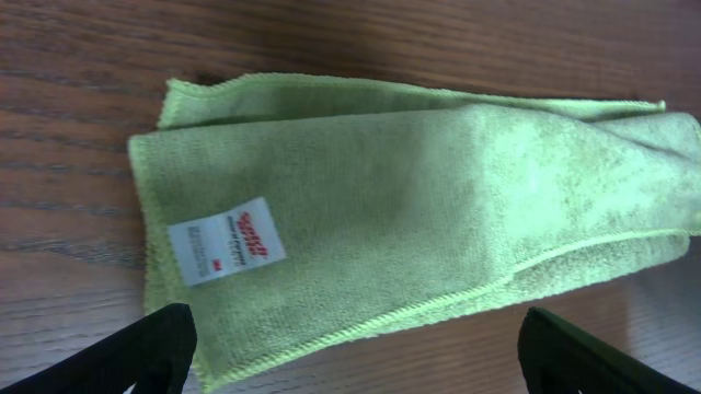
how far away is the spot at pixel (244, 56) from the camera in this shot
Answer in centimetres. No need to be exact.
Roughly 15 cm.

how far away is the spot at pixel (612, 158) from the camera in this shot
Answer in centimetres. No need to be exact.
Roughly 18 cm.

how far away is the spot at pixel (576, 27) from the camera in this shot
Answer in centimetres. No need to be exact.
Roughly 23 cm.

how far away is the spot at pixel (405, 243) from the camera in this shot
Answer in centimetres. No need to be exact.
Roughly 15 cm.

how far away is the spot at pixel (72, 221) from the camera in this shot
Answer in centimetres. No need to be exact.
Roughly 13 cm.

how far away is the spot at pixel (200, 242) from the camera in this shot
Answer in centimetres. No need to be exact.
Roughly 12 cm.

